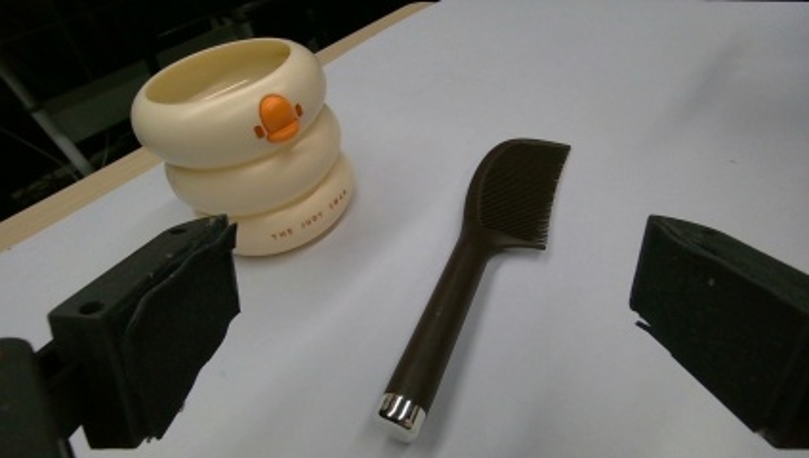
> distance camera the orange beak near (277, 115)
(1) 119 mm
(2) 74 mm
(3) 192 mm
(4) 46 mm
3
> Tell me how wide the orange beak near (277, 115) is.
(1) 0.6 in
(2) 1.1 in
1
